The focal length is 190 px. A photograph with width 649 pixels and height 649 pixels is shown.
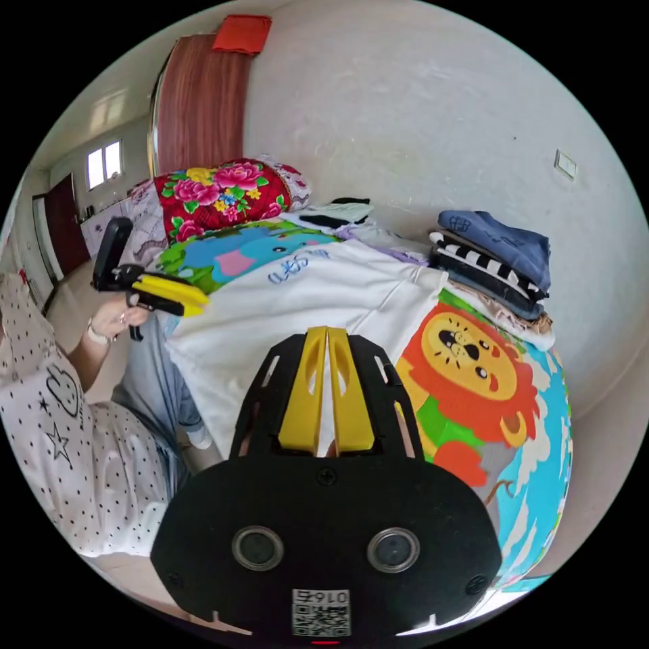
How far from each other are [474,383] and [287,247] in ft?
2.62

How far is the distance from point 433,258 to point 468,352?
46.1 centimetres

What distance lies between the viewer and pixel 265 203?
3.231 feet

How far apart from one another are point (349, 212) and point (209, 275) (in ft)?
2.67

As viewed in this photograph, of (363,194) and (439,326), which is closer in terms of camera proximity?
(439,326)

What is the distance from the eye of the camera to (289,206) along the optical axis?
113.2 centimetres

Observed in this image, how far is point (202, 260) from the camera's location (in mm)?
626

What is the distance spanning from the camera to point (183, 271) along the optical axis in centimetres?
57.1

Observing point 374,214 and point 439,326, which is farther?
point 374,214

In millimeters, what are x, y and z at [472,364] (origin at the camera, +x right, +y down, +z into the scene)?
(360, 82, 383)

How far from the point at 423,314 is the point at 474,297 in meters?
0.35

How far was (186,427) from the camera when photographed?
0.69 m

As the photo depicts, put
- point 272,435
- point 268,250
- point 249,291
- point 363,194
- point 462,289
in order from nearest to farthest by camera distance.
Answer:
point 272,435
point 249,291
point 462,289
point 268,250
point 363,194

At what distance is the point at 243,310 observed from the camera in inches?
15.13

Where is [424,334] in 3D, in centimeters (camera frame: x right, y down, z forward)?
(24.8, 0.9, 44.7)

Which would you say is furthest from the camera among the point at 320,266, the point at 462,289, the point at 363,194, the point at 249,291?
the point at 363,194

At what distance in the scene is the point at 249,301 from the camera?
15.72 inches

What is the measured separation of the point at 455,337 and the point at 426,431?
0.991 ft

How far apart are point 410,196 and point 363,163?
1.220 feet

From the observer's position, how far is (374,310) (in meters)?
0.42

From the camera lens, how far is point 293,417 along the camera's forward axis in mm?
67

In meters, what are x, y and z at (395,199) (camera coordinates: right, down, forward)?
(0.412, -0.788, 0.934)

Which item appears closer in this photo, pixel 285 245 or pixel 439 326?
pixel 439 326
